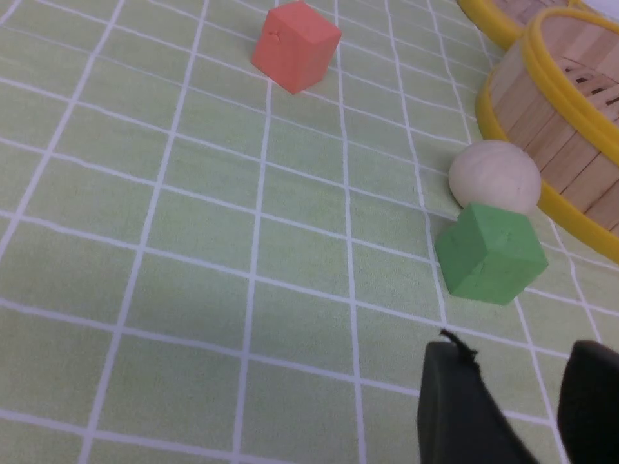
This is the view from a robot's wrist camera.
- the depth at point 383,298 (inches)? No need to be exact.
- Approx. 11 inches
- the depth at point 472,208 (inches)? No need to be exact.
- Approx. 11 inches
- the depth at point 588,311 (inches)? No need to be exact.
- Approx. 13 inches
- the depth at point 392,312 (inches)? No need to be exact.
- Approx. 10 inches
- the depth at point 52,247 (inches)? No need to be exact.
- Approx. 9 inches
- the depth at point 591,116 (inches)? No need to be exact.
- Approx. 14 inches
